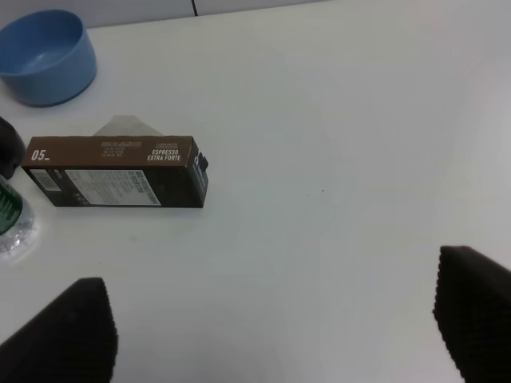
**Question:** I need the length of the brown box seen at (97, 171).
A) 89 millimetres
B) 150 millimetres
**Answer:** B

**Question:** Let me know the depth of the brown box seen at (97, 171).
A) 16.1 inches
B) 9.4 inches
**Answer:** A

